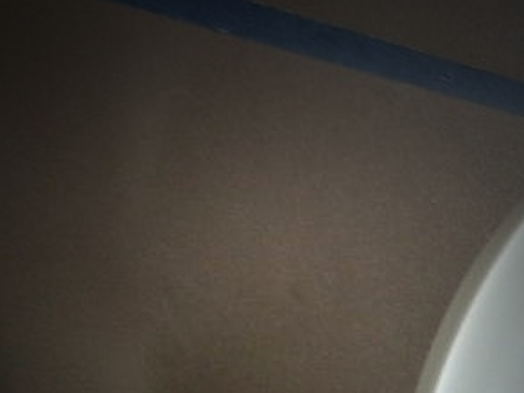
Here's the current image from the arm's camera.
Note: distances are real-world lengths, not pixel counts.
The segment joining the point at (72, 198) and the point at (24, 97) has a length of 2.6 centimeters.
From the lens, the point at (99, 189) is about 21.0 centimeters away.
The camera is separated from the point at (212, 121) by 21.6 centimeters.
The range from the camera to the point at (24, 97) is 20.4 centimeters.
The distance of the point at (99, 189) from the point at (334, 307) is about 6.9 centimeters.
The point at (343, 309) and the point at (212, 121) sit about 6.2 centimeters from each other.
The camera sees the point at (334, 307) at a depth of 22.8 centimeters.
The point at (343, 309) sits 22.9 centimeters from the camera.
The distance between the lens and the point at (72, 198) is 20.8 centimeters.
